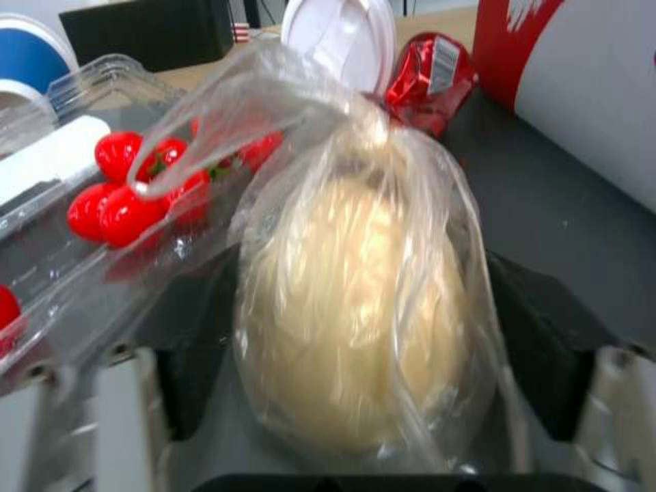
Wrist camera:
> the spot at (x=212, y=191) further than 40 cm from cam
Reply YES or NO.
NO
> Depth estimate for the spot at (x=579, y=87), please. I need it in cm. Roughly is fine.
approximately 17 cm
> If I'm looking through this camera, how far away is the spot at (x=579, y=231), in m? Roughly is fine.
approximately 0.16 m
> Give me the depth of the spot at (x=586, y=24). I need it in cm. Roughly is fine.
approximately 15 cm
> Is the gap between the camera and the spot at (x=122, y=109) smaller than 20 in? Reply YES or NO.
YES
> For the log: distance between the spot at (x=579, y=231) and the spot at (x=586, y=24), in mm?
approximately 73 mm
